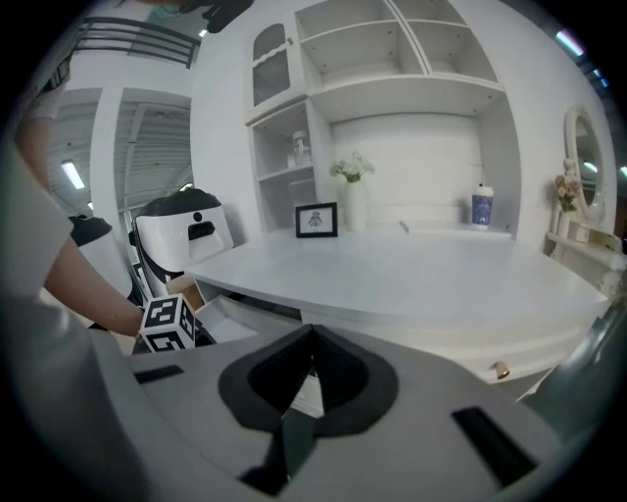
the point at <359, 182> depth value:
477 millimetres.
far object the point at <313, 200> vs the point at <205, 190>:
The point at <205, 190>.
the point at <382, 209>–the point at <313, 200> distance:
351 millimetres.
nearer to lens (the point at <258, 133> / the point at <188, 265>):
The point at <258, 133>.
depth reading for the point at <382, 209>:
625 millimetres.
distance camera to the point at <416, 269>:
215 millimetres.
